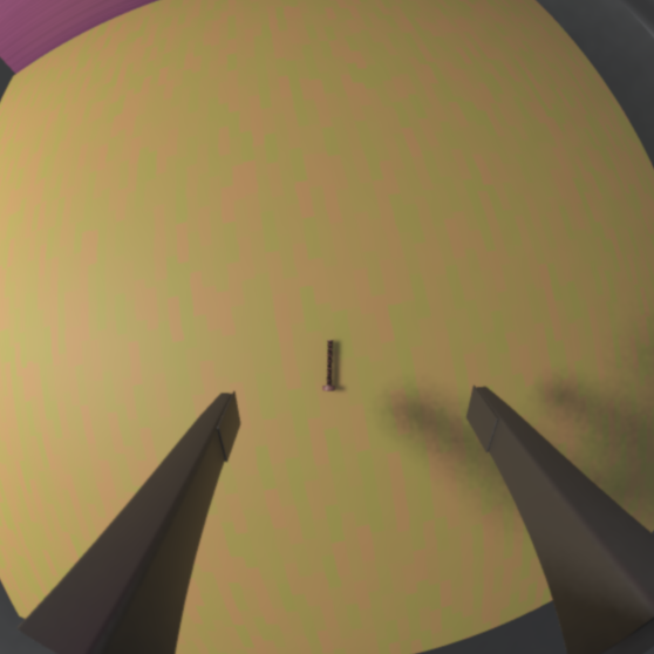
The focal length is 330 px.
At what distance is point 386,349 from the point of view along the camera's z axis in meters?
0.194

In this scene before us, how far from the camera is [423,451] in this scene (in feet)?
0.612

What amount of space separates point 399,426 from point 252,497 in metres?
0.100

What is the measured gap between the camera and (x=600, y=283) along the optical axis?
7.97 inches

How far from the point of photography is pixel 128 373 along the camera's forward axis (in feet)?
0.620

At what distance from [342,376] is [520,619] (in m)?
1.460

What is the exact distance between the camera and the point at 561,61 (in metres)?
0.237

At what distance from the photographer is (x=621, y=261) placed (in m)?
0.205

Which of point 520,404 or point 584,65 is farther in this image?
point 584,65

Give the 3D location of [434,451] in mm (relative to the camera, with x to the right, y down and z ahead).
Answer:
(66, 77, 187)

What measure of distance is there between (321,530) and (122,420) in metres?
0.147

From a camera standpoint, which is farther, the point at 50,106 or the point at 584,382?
the point at 50,106

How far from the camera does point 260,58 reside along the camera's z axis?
222 millimetres

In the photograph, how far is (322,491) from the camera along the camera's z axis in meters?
0.183

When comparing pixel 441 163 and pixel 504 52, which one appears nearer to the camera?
pixel 441 163

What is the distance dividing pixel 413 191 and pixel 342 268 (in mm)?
75

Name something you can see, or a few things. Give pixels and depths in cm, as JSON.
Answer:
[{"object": "bolt", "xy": [328, 366], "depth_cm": 18.7}]

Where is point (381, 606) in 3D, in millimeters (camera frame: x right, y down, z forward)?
(38, 196, 172)
